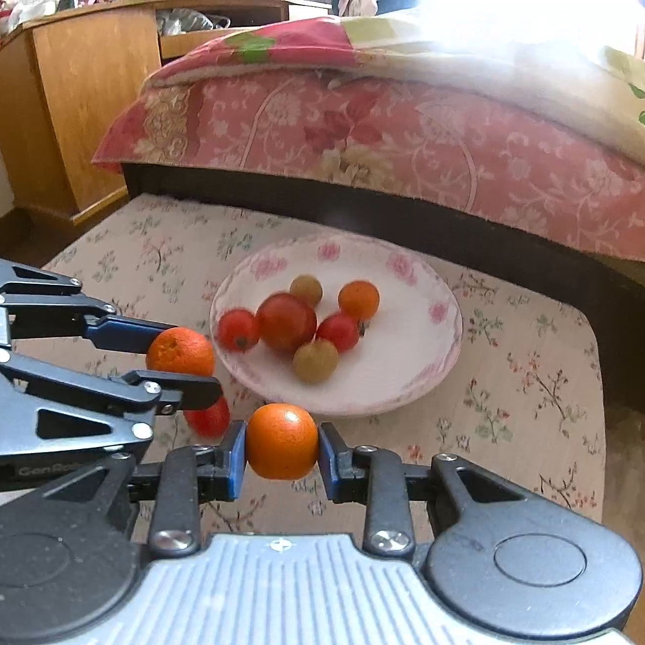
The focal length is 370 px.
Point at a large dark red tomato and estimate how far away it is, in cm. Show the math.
Pixel: (286, 319)
Edge pixels: (263, 301), (306, 343)
Size in the image = sqrt((306 - 263)**2 + (343 - 301)**2) = 60 px
Physical size ~ 4.1 cm
Depth = focal length * physical size / size in the image = 370 * 4.1 / 60 = 25.3 cm
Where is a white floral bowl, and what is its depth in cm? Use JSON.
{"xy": [410, 346], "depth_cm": 26.2}
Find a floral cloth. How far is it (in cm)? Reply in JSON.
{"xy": [518, 406], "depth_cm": 22.7}
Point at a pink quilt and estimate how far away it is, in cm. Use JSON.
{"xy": [484, 158], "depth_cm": 26.7}
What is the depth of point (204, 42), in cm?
78.6
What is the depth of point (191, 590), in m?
0.045
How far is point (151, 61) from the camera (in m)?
0.710
